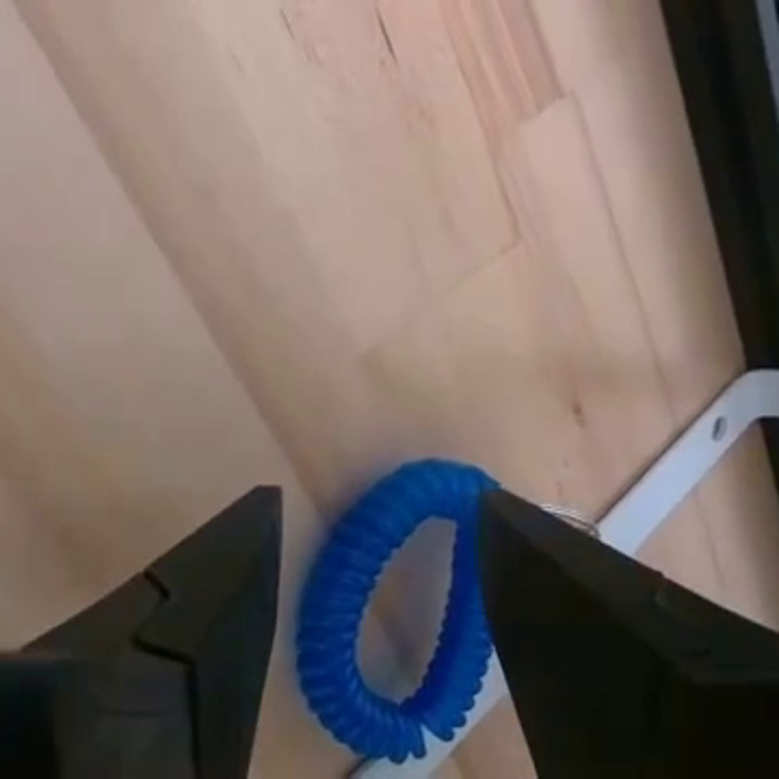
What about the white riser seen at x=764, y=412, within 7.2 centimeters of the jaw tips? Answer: nope
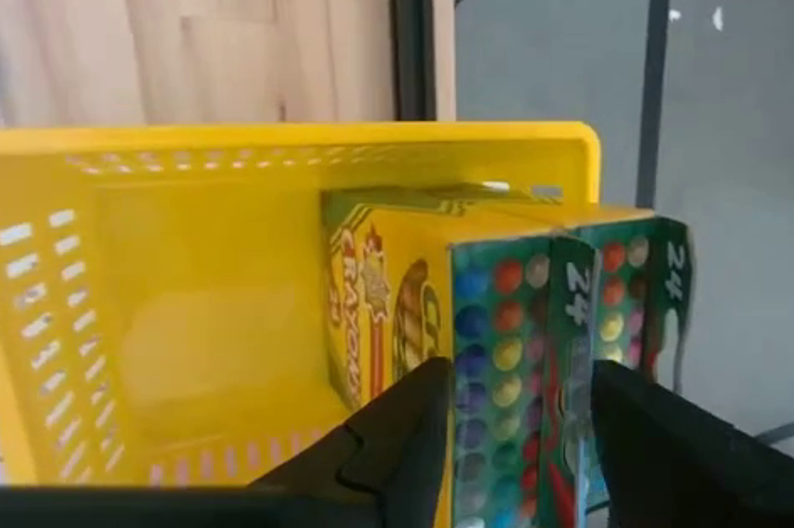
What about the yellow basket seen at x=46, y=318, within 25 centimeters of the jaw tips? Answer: yep
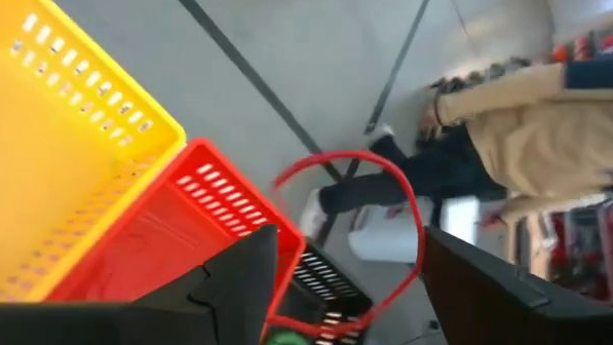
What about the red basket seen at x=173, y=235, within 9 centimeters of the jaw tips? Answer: nope
